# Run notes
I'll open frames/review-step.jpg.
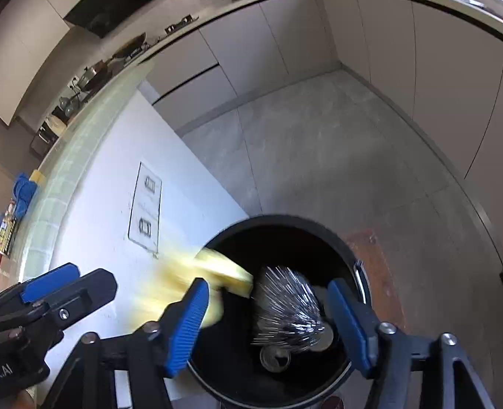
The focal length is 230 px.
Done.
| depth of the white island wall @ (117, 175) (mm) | 357 |
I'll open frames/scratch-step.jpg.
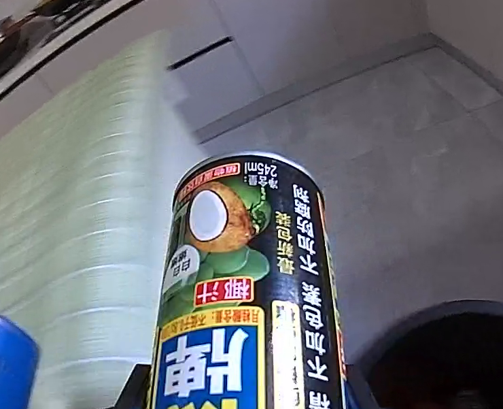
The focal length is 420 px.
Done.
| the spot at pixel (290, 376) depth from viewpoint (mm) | 77 |
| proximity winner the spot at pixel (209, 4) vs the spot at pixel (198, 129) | spot at pixel (209, 4) |
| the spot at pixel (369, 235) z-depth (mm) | 1196 |
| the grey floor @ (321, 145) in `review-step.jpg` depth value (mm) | 1140 |
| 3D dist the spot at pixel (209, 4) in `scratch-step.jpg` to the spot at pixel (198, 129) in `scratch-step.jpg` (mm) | 583 |
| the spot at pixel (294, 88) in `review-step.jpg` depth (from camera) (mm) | 1532 |
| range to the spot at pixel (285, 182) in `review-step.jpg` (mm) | 1112 |
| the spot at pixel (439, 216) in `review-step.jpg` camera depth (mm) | 692 |
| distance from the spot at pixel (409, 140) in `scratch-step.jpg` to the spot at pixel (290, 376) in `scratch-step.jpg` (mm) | 1441 |
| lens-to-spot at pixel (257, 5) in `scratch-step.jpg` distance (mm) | 1501 |
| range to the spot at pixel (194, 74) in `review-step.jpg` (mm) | 1385 |
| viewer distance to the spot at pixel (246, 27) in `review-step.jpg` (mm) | 1157 |
